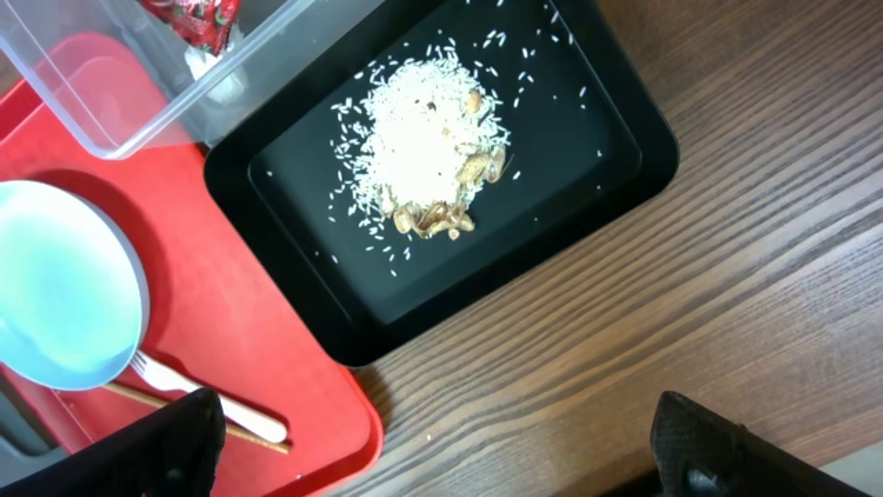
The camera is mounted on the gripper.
Q1. How much more must the gripper move forward for its fingers to be level with the white fork seen at (160, 377)? Roughly is fine.
A1. 237 millimeters

Q2. In this image, how far are the gripper's fingertips from the pale blue bowl seen at (75, 301)? Roughly is fine.
A2. 432 millimeters

Q3. Which way should I jog the tool to line it up with the white fork seen at (160, 377), left or right?
A3. left

